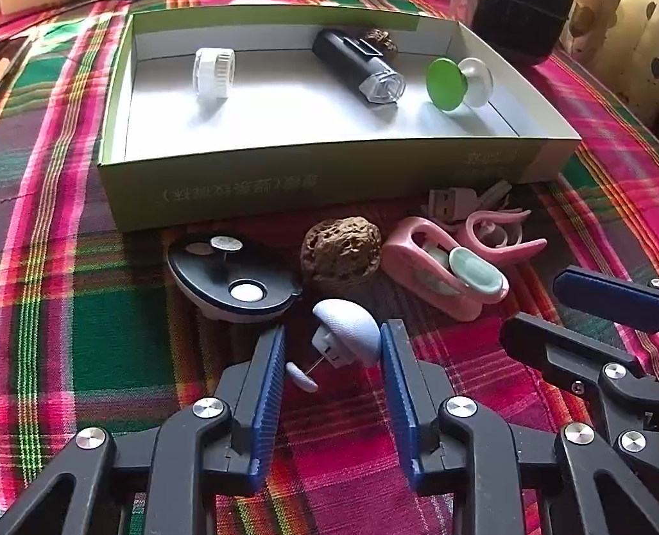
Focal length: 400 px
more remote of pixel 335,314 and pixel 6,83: pixel 6,83
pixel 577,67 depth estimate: 38.0 cm
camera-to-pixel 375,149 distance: 14.4 cm
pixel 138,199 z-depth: 12.7 cm
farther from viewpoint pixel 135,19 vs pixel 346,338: pixel 135,19
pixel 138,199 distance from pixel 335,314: 8.0 cm
